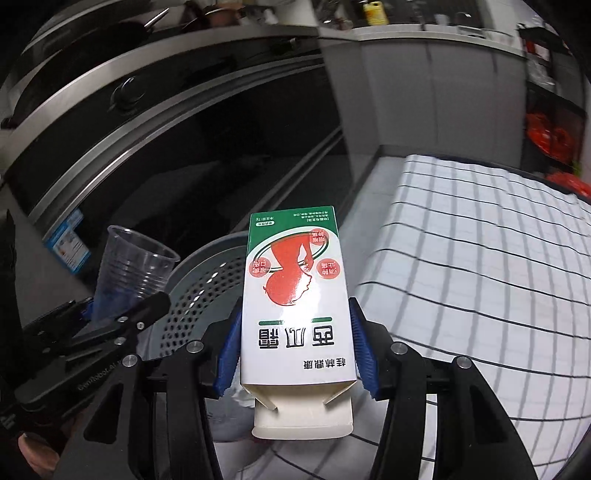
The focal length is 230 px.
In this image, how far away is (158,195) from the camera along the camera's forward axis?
30.8 cm

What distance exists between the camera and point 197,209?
37.8cm

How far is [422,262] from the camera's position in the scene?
8.78 inches

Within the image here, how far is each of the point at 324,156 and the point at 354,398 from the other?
2.328 ft

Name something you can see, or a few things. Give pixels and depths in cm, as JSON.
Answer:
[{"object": "cup", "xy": [133, 266], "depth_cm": 12.1}, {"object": "checked worktop", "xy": [480, 277], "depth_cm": 18.5}, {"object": "bin", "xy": [199, 295], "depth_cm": 34.3}]

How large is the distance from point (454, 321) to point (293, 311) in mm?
169

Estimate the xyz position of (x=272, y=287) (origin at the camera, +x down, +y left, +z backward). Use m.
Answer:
(0.017, 0.012, -0.109)

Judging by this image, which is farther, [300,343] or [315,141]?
[315,141]

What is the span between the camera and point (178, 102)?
0.915 ft

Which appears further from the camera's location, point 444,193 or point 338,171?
point 338,171

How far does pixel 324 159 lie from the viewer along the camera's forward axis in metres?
0.709

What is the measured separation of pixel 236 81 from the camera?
0.363 metres

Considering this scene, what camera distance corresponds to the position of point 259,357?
0.300 ft

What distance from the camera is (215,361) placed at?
0.235ft

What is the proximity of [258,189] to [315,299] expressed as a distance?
1.433 feet

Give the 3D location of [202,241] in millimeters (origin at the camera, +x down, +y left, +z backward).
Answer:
(-21, 178, -403)

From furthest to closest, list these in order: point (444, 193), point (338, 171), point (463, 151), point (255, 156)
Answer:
point (463, 151) > point (338, 171) > point (255, 156) > point (444, 193)

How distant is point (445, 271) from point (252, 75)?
521mm
